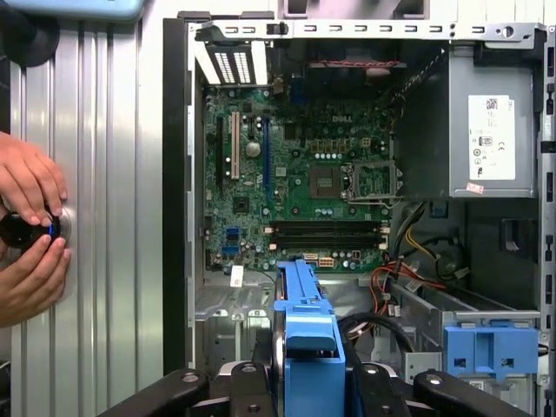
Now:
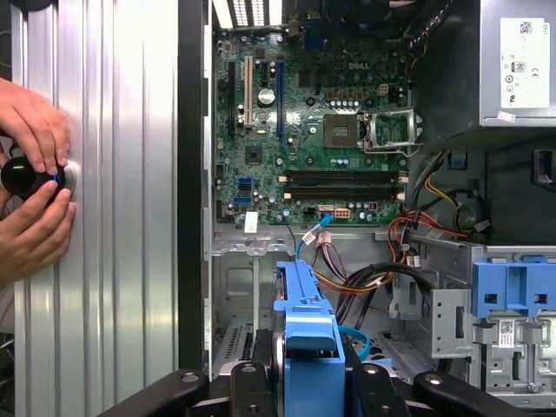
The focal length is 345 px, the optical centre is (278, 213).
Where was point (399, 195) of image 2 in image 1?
[380, 246]
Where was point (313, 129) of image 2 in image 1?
[298, 181]
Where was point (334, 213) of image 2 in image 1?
[318, 261]
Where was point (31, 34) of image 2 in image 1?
[29, 88]
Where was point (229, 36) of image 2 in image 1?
[217, 92]
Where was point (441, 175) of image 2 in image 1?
[423, 223]
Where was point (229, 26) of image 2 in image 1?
[217, 82]
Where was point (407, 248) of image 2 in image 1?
[388, 297]
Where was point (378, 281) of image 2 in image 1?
[360, 330]
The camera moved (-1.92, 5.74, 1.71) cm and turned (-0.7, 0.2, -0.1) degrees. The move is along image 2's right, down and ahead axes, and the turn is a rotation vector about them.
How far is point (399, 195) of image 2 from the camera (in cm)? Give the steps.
Same point in image 1: (380, 246)
Lens distortion: small
Without the rotation = (380, 246) rotated by (0.7, -0.2, 0.1) degrees = (379, 242)
Disparity in y = 242 - 195 = 47 px
Pixels from centre = 242 - 213 = 29 px
Depth = (focal length * move down - pixels from centre * move ahead) / disparity = (345 * 5.74 - 29 * 1.71) / 47 = (1980.3 - 49.59) / 47 = 1930.71 / 47 = 41.1 cm
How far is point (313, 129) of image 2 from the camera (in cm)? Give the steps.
Same point in image 1: (298, 181)
Lens distortion: small
Without the rotation = (298, 181) rotated by (0.7, -0.2, 0.1) degrees = (297, 177)
Disparity in y = 177 - 129 = 48 px
Pixels from centre = 177 - 213 = -36 px
Depth = (focal length * move down - pixels from centre * move ahead) / disparity = (345 * 5.74 - (-36) * 1.71) / 48 = (1980.3 - (-61.56)) / 48 = 2041.86 / 48 = 42.5 cm
